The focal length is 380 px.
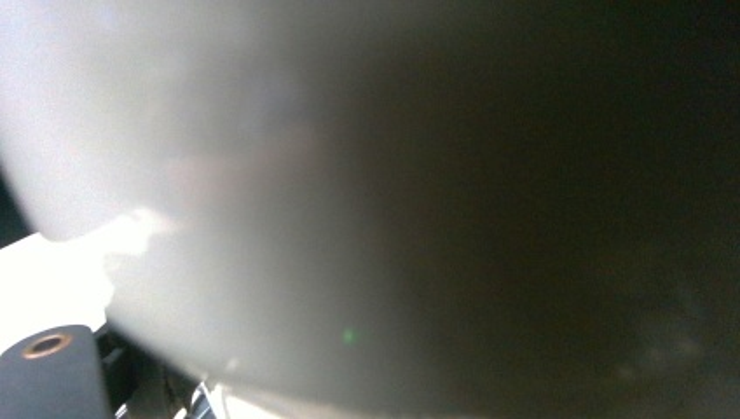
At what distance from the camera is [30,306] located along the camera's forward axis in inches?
11.87
